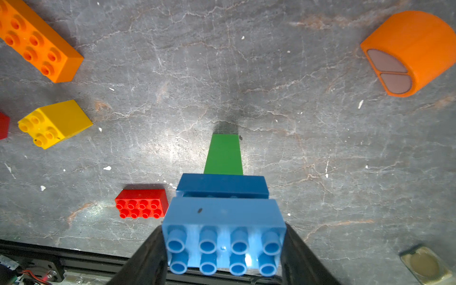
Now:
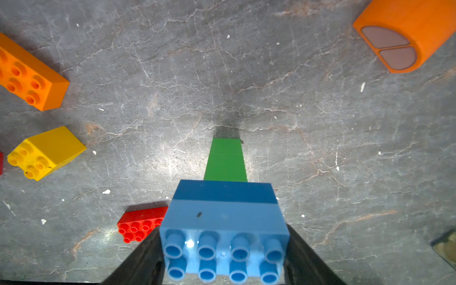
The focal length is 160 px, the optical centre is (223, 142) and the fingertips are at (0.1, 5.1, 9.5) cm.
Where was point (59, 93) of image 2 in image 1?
[73, 68]
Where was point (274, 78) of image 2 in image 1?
[281, 84]
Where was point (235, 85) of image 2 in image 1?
[243, 85]
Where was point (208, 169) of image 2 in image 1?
[209, 161]
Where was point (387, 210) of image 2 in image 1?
[365, 219]
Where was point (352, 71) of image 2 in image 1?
[353, 88]
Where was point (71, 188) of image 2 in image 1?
[73, 160]
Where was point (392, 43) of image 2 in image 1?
[392, 69]
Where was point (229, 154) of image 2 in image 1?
[229, 149]
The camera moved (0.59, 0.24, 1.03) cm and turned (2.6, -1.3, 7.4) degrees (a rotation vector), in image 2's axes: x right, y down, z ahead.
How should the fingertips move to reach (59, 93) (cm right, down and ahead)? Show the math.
Match in image 1: (73, 68)
Lens distortion: small
Without the rotation = (73, 68) rotated by (-2.6, 1.3, -7.4) degrees = (75, 97)
Shift in x = 75 - 59 = 16 px
Pixels from centre = 75 - 223 = -148 px
Depth = (focal length * move right - pixels from centre * move ahead) / shift = (160 * 0.59 - (-148) * 1.03) / 16 = (94.4 - (-152.44)) / 16 = 246.84 / 16 = 15.4 cm
Right of the camera: about -15.8 cm
Down from the camera: about -4.4 cm
From the fingertips = (right, down, depth) - fingertips = (-15.8, -4.4, 15.4) - (0.1, 5.1, 9.5) = (-15.9, -9.5, 5.9) cm
Between the fingers? no
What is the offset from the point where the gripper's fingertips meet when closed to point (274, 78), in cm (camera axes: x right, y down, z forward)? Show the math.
Match in image 1: (281, 84)
Lens distortion: small
Without the rotation = (281, 84) rotated by (-2.6, 1.3, -7.4) degrees = (277, 85)
Shift in y = 85 - 78 = 7 px, too small to triangulate
Estimated depth: about 16.0 cm
Right of the camera: about 5.2 cm
Down from the camera: about -6.0 cm
From the fingertips = (right, down, depth) - fingertips = (5.2, -6.0, 16.0) - (0.1, 5.1, 9.5) = (5.1, -11.1, 6.5) cm
Between the fingers? no
